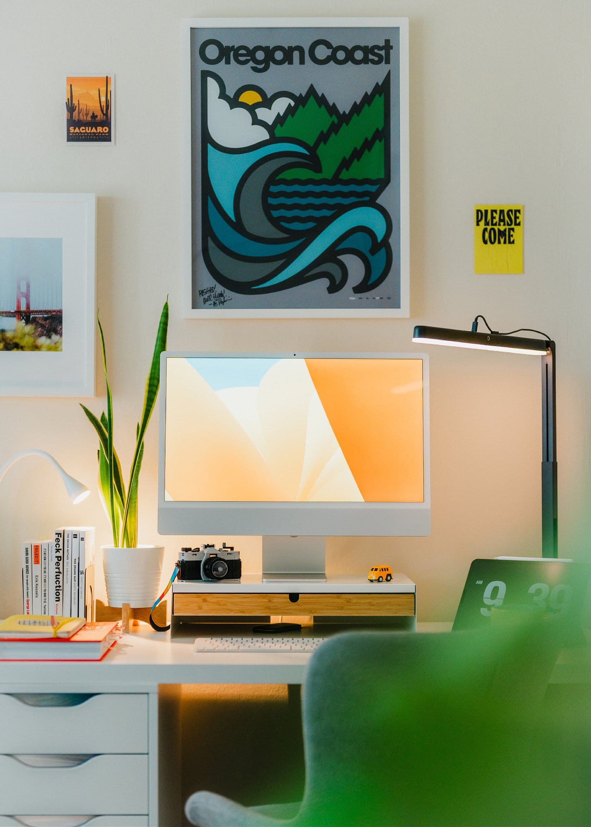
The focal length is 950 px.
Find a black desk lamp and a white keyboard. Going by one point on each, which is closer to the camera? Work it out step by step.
Black desk lamp: at (548, 400), depth ≈ 216.0 cm
White keyboard: at (257, 643), depth ≈ 190.2 cm
Comparison: 190.2 < 216.0
Answer: white keyboard
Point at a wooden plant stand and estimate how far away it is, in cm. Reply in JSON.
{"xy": [131, 614], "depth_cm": 208.3}
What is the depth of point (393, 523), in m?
2.08
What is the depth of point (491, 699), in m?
1.37
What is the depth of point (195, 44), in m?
2.31
